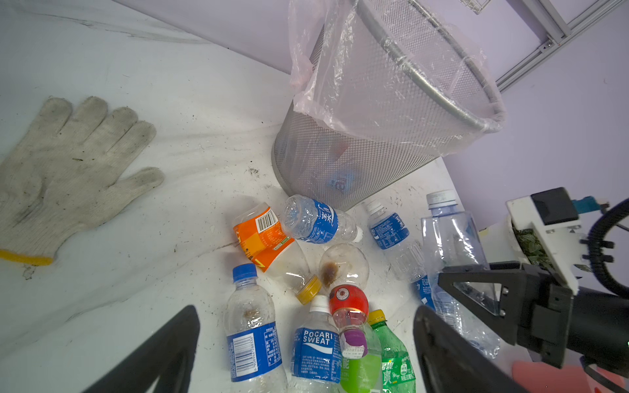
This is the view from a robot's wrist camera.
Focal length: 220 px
> If something is placed just right of the blue-capped bottle at pixel (258, 375) in the picture, is it on the side of the blue-capped bottle at pixel (258, 375) that faces the soiled glove?
A) yes
B) no
B
> If the camera turned toward the soiled glove and badly overshot, from which edge of the view would the soiled glove leave, left or right?
A) right
B) left
A
> Rejecting the object shown higher in the frame, which of the blue-capped bottle at pixel (258, 375) or the soiled glove would be chosen?
A) the blue-capped bottle
B) the soiled glove
A
> Measuring in pixels up from the bottom edge of the photo, is the blue-capped bottle at pixel (258, 375) at a greater height than the soiled glove?
A) yes
B) no
B
